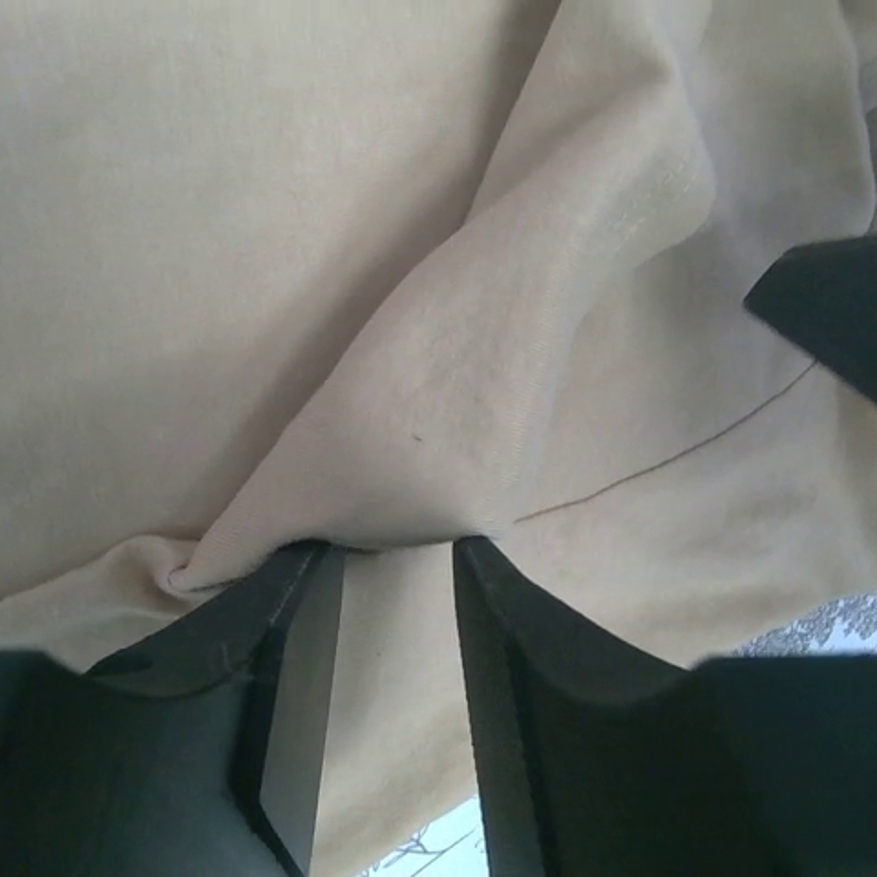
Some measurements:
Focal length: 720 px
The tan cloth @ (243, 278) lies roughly 2.3 inches from the fingertips.
